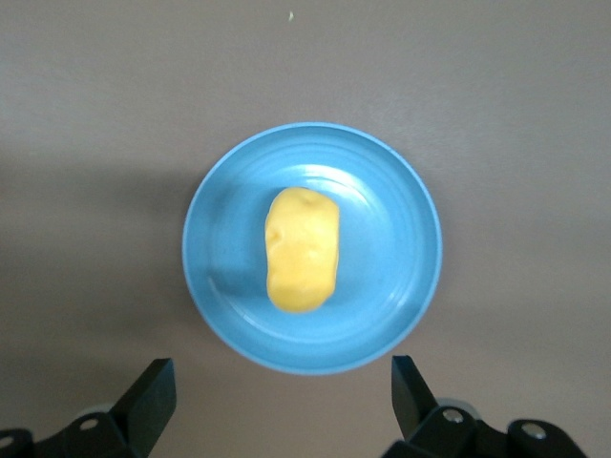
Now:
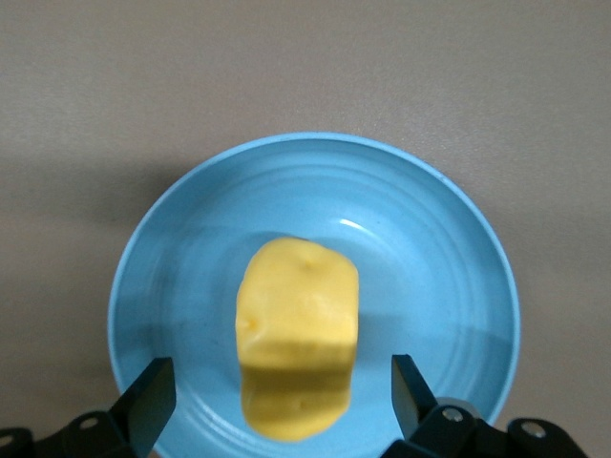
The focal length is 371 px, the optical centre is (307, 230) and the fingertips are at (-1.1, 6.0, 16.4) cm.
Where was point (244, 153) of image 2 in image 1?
[267, 136]
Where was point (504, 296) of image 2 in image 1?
[432, 227]
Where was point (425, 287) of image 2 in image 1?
[384, 224]
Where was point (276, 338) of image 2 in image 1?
[290, 243]
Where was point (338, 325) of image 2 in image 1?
[326, 236]
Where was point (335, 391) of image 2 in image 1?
[325, 277]
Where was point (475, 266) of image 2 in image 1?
[415, 209]
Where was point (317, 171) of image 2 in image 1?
[314, 147]
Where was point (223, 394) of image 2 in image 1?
[252, 296]
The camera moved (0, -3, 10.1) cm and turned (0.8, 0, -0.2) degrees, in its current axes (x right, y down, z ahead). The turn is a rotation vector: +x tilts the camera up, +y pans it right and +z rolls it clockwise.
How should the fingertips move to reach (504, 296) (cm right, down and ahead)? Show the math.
In image 1: (432, 227)
Lens distortion: small
With the camera's turn undone = (432, 227) rotated by (-0.8, 0, 0.2) degrees = (432, 233)
Disparity in x = 432 - 504 = -72 px
Pixels from centre = 432 - 307 = 125 px
Depth = (focal length * move right - pixels from centre * move ahead) / disparity = (371 * 0 - 125 * 10.1) / (-72) = (0 - 1262.5) / (-72) = -1262.5 / (-72) = 17.5 cm
Right of the camera = (x - centre x) * depth / focal length = (504 - 307) * 17.5 / 371 = 9.3 cm
Down from the camera = (y - centre y) * depth / focal length = (296 - 230) * 17.5 / 371 = 3.1 cm
From the fingertips = (right, down, depth) - fingertips = (9.3, 3.1, 17.5) - (-1.1, 6.0, 16.4) = (10.4, -2.9, 1.1) cm
Between the fingers? no
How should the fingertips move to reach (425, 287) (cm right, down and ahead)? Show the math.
In image 1: (384, 224)
Lens distortion: small
With the camera's turn undone = (384, 224) rotated by (-0.8, 0, 0.2) degrees = (384, 229)
Disparity in y = 229 - 287 = -58 px
Pixels from centre = 229 - 230 = -1 px
Depth = (focal length * move down - pixels from centre * move ahead) / disparity = (371 * (-3) - (-1) * 10.1) / (-58) = (-1113 - (-10.1)) / (-58) = -1102.9 / (-58) = 19.0 cm
Right of the camera = (x - centre x) * depth / focal length = (425 - 307) * 19.0 / 371 = 6.0 cm
Down from the camera = (y - centre y) * depth / focal length = (287 - 230) * 19.0 / 371 = 2.9 cm
From the fingertips = (right, down, depth) - fingertips = (6.0, 2.9, 19.0) - (-1.1, 6.0, 16.4) = (7.1, -3.1, 2.6) cm
Between the fingers? no
